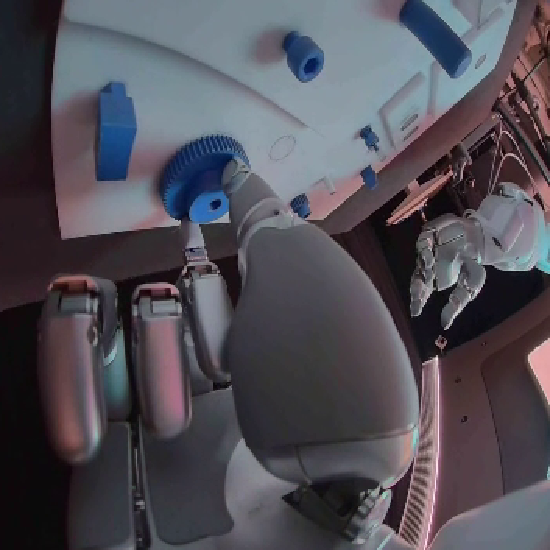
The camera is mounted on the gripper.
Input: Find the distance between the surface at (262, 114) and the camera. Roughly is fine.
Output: 11 centimeters
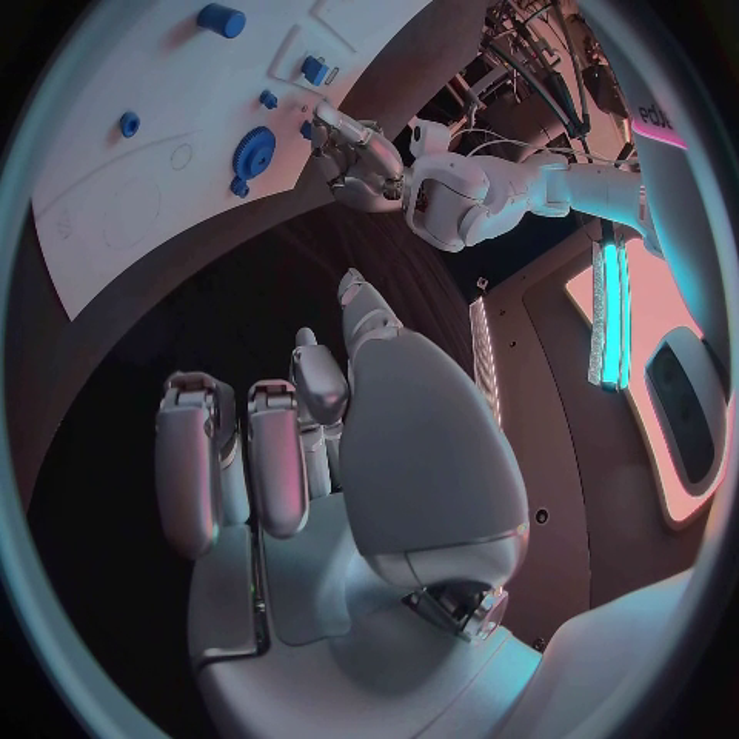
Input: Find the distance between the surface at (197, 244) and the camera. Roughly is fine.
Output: 24 centimeters
